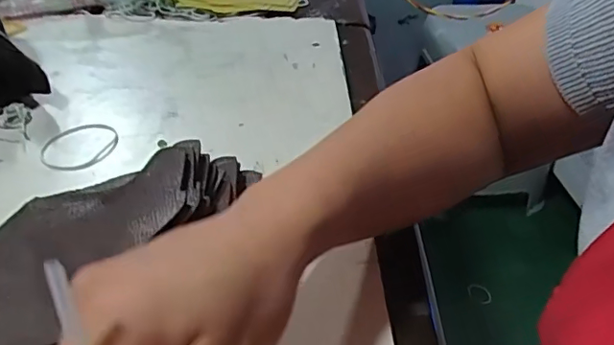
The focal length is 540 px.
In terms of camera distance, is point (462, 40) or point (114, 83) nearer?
point (114, 83)

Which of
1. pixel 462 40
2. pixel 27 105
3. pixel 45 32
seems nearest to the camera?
pixel 27 105

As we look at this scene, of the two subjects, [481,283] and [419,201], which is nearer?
[419,201]

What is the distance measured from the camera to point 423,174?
28.8 centimetres

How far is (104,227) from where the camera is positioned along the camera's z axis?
0.284 metres

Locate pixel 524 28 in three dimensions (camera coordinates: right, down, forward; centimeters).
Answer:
(12.8, -8.5, 31.5)

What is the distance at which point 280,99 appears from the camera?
485 millimetres

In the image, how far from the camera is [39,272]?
0.863 feet

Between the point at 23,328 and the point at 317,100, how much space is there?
0.314m

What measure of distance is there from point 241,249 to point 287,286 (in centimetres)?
2.2

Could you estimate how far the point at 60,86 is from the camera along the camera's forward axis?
471 millimetres

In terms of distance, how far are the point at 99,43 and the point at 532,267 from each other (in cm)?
104.4

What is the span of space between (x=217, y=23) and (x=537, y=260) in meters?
0.948

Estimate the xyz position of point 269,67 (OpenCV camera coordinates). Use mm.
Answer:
(-36, -100, 511)

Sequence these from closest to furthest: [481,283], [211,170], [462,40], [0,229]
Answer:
[0,229], [211,170], [481,283], [462,40]

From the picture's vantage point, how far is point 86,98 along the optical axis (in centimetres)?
46.0

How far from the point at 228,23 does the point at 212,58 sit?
96 mm

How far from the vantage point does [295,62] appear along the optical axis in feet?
1.709

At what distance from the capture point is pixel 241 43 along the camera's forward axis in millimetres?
542

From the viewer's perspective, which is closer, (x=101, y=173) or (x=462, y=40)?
(x=101, y=173)

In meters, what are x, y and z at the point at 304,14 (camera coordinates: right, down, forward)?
(-0.003, -0.184, 0.622)

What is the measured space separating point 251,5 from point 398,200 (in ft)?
1.334

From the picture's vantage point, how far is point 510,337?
1222 mm
